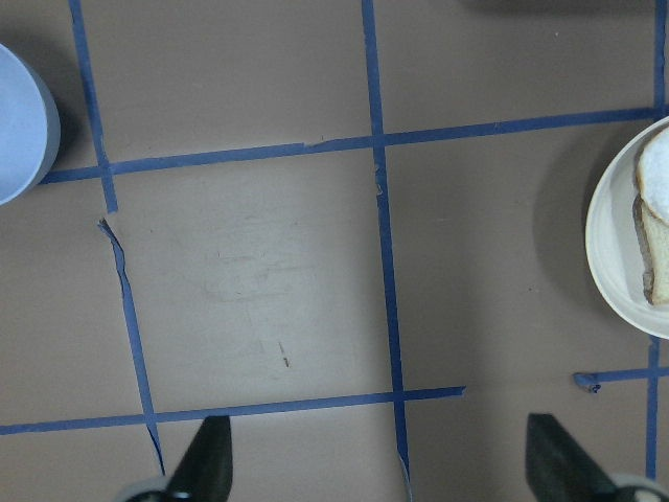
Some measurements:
Query: The egg located at (651, 194) — how far ahead of the fingertips along the approach axis?
Result: Estimated 25.4 centimetres.
Query: Work out how far left or right the egg located at (651, 194) is from the claw.
Result: My estimate is 24.7 centimetres right.
